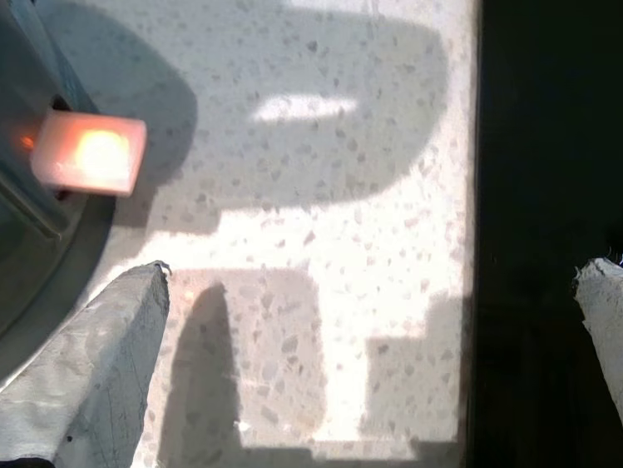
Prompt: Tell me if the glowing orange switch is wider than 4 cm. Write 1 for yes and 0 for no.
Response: 0

